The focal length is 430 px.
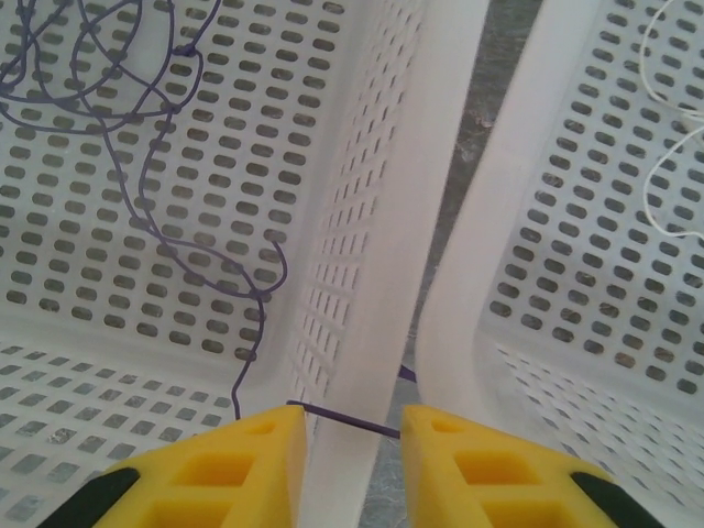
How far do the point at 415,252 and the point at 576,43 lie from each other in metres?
0.068

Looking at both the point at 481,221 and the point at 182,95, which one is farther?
the point at 182,95

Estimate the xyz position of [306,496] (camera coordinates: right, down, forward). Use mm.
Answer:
(-10, 55, 101)

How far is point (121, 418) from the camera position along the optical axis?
0.164 metres

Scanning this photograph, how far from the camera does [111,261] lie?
0.665 feet

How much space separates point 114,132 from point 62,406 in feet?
0.407

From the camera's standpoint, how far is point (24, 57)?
0.674 ft

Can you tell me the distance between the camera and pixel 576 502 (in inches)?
2.22

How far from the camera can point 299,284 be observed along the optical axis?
0.660ft

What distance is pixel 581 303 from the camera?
203mm

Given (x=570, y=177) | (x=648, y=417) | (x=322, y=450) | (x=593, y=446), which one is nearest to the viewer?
(x=322, y=450)

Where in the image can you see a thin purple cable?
(147,218)

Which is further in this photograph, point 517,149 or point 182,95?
point 182,95

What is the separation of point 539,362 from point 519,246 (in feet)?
0.178

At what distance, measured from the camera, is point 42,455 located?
0.450 feet

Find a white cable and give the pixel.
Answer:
[659, 164]

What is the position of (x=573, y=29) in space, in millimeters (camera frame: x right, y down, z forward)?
(57, -59, 108)

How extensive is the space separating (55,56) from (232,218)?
11.6 cm

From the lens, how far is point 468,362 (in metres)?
0.104
